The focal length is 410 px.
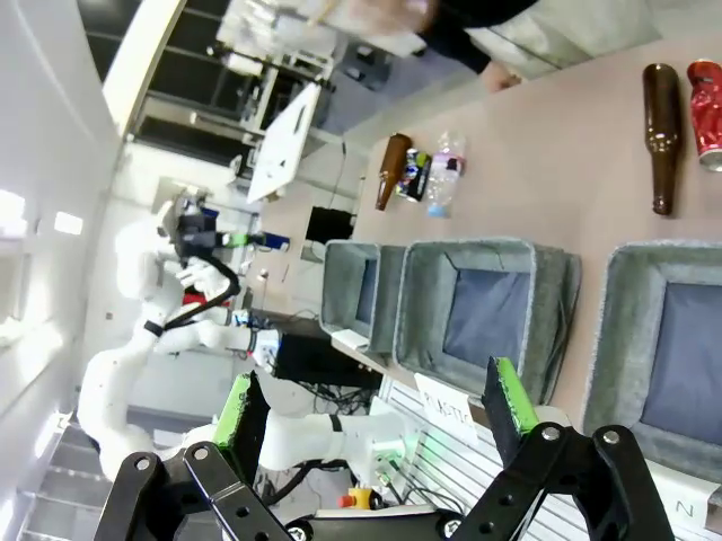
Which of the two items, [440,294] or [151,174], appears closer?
[440,294]

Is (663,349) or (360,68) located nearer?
(663,349)

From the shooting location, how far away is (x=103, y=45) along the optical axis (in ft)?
13.63

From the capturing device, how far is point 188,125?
5.38 m

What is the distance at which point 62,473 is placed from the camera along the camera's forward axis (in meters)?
2.41

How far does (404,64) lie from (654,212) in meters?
2.97

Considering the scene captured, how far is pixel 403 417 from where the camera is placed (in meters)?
0.99

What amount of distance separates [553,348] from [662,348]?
150 millimetres

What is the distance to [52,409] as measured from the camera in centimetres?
308.1

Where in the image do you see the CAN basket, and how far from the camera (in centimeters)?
[621,328], 38.7 centimeters

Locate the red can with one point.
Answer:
(706,98)

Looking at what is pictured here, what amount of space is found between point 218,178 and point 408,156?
523.5cm

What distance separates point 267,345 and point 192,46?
5149mm

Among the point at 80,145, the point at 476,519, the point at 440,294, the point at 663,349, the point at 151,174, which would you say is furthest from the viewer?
the point at 151,174

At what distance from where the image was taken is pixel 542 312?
0.47 meters

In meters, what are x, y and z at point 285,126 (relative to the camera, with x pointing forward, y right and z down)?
(2.221, -0.430, -0.860)

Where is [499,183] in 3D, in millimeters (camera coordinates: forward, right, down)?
(676, 239, -164)

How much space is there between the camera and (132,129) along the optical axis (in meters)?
4.95

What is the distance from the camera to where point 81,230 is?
12.464 ft
